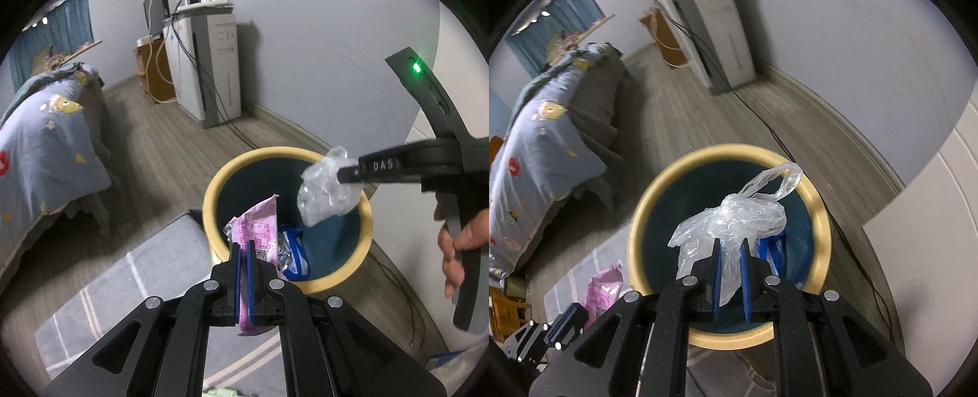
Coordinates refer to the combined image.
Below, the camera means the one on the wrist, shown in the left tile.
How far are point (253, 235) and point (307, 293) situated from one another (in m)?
0.11

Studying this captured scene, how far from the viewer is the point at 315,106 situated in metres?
0.60

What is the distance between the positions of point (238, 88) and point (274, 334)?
958 mm

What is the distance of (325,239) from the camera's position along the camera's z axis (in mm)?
397

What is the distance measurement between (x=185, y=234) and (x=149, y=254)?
2.63 inches

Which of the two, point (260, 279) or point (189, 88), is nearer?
point (260, 279)

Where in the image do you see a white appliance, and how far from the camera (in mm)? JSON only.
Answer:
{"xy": [211, 67], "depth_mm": 652}

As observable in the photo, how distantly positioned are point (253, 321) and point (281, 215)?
1.346 feet

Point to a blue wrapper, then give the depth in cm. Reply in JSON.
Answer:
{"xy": [294, 247], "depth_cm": 43.0}

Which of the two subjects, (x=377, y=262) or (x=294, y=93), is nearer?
(x=377, y=262)

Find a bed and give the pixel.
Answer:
(46, 147)

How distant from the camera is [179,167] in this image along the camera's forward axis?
71.6 centimetres

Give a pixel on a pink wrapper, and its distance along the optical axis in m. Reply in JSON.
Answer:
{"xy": [257, 226], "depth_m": 0.153}

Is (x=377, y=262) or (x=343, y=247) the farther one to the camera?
(x=377, y=262)

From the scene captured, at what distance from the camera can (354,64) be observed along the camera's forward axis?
0.37 metres

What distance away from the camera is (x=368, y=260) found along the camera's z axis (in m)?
0.45

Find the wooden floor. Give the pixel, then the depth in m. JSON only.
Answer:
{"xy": [159, 137], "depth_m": 0.864}

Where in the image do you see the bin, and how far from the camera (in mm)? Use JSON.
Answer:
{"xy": [211, 189], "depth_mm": 283}

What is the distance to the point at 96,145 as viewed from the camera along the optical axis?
1.803ft

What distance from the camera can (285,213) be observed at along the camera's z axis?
45.9 cm

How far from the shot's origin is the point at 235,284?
7.8 centimetres

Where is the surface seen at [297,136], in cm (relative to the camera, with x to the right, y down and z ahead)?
(22.5, -28.4, 75.9)

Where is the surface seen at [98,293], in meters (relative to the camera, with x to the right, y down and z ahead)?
(-0.241, 0.152, 0.211)
